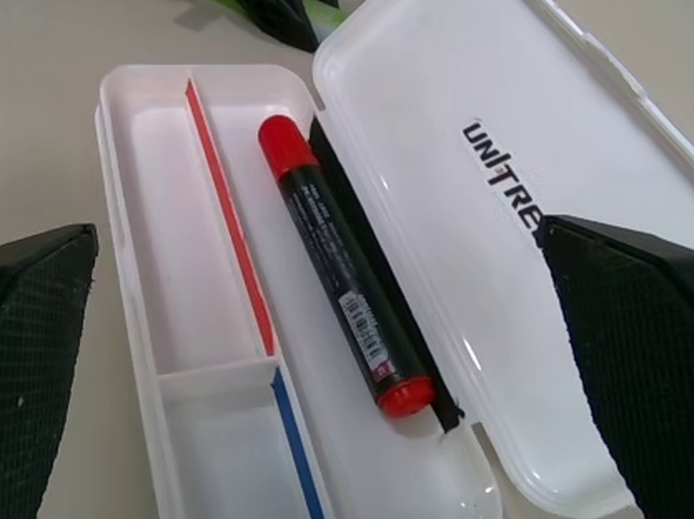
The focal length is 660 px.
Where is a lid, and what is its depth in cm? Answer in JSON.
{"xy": [480, 118], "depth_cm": 21.0}
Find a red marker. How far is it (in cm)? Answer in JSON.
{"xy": [398, 381], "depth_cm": 18.4}
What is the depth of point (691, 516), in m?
0.07
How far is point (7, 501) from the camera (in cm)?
6.8
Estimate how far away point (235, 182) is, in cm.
25.6
